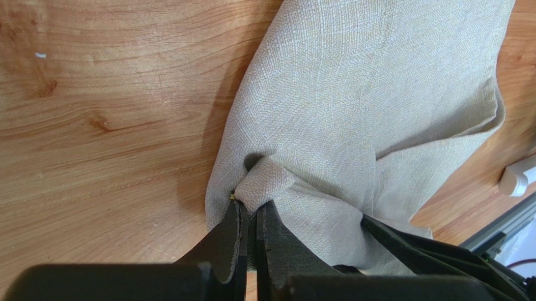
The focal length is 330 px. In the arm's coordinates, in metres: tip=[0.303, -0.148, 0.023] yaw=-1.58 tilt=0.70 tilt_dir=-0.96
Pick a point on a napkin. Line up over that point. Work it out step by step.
Napkin: pixel (375, 73)
Spot straight below the gripper: (234, 186)
Gap right in the image: about 0.091 m
Gap up in the image: about 0.044 m
Image right, in the arm's axes = (cos(yaw), sin(yaw)) = (cos(-1.58), sin(-1.58)) = (-0.009, -1.000)
Image up, in the arm's axes = (-sin(yaw), cos(yaw)) = (1.000, -0.009)
Move = gap right * image right + gap up * image up = 0.091 * (-0.009, -1.000) + 0.044 * (1.000, -0.009) = (0.043, -0.091) m
New position = tip + move = (0.303, -0.148) + (0.043, -0.091) = (0.346, -0.239) m
Distance to move = sqrt(0.043^2 + (-0.091)^2) = 0.101 m
Lined up before moving (within 0.02 m)? 0.101 >= 0.02, so no
